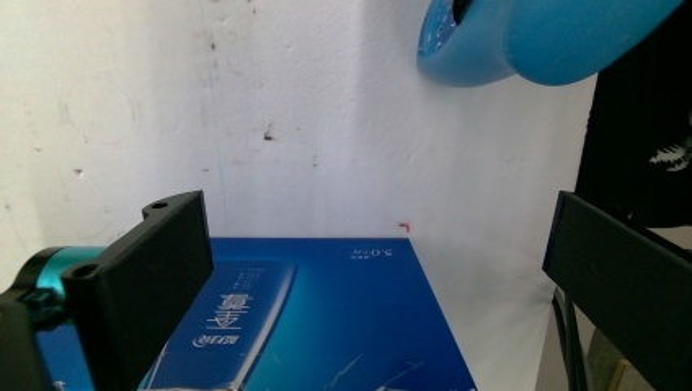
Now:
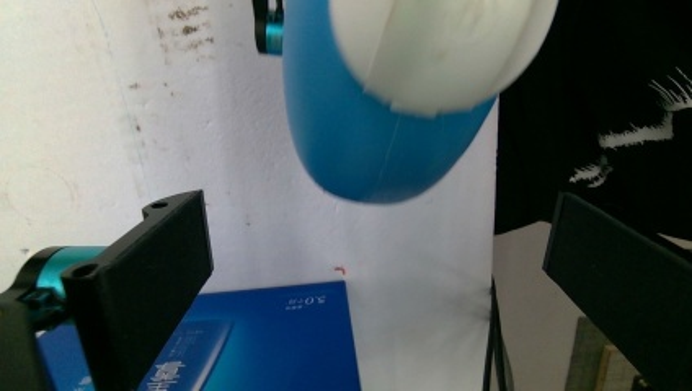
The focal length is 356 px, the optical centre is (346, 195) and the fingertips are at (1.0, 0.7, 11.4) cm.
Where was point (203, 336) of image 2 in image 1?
[266, 274]
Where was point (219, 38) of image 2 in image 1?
out of view
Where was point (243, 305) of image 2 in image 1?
[304, 250]
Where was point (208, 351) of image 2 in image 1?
[275, 287]
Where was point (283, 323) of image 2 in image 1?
[350, 271]
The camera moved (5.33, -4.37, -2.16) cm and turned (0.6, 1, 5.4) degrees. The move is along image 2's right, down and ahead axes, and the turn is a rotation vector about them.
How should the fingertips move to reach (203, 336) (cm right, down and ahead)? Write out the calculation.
In image 1: (266, 274)
Lens distortion: small
Without the rotation = (266, 274) rotated by (-0.6, -1, -5.4) degrees = (267, 286)
Disparity in x = 267 - 203 = 64 px
Pixels from centre = 267 - 346 = -79 px
Depth = (focal length * move right - pixels from centre * move ahead) / disparity = (356 * 5.33 - (-79) * (-2.16)) / 64 = (1897.48 - 170.64) / 64 = 1726.84 / 64 = 27.0 cm
Right of the camera ≈ -11.0 cm
Down from the camera ≈ 10.8 cm
From the fingertips = (right, down, depth) - fingertips = (-11.0, 10.8, 27.0) - (1.0, 0.7, 11.4) = (-12.0, 10.1, 15.6) cm
Between the fingers? no
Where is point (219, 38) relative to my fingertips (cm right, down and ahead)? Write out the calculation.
In image 1: out of view, so can't triangulate
Depth ≈ 26.6 cm
Right of the camera ≈ -9.6 cm
Down from the camera ≈ -11.9 cm
From the fingertips = (right, down, depth) - fingertips = (-9.6, -11.9, 26.6) - (1.0, 0.7, 11.4) = (-10.6, -12.6, 15.2) cm
Between the fingers? no
